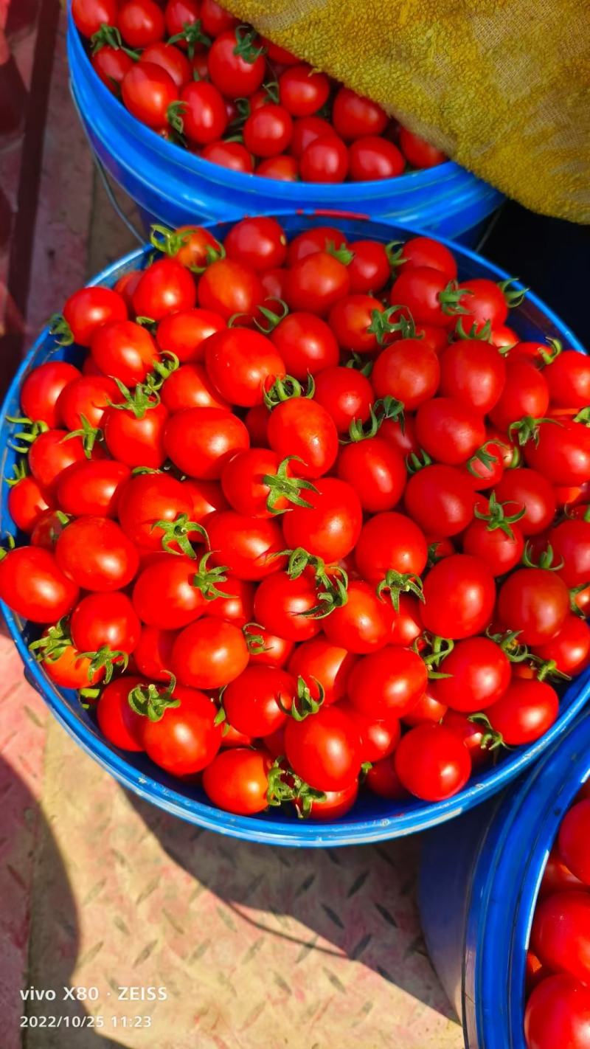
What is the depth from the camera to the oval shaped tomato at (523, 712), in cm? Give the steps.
Edges: (552, 687), (503, 741)
Actual size across the line of sight ~ 3.3 cm
Size in pixels = sqrt((552 - 503)**2 + (741 - 687)**2) = 73 px
Focal length ~ 1070 px
Depth = focal length * actual size / size in pixels = 1070 * 3.3 / 73 = 48.4 cm
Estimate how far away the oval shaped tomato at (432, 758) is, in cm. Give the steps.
Edges: (432, 724), (432, 802)
Actual size across the line of sight ~ 3.4 cm
Size in pixels = 802 - 724 = 78 px
Depth = focal length * actual size / size in pixels = 1070 * 3.4 / 78 = 46.6 cm
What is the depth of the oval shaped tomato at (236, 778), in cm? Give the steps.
Edges: (202, 781), (268, 781)
Actual size across the line of sight ~ 2.9 cm
Size in pixels = 268 - 202 = 66 px
Depth = focal length * actual size / size in pixels = 1070 * 2.9 / 66 = 47.0 cm
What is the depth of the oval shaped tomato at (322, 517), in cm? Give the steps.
Edges: (327, 477), (327, 564)
Actual size across the line of sight ~ 3.7 cm
Size in pixels = 564 - 477 = 87 px
Depth = focal length * actual size / size in pixels = 1070 * 3.7 / 87 = 45.5 cm
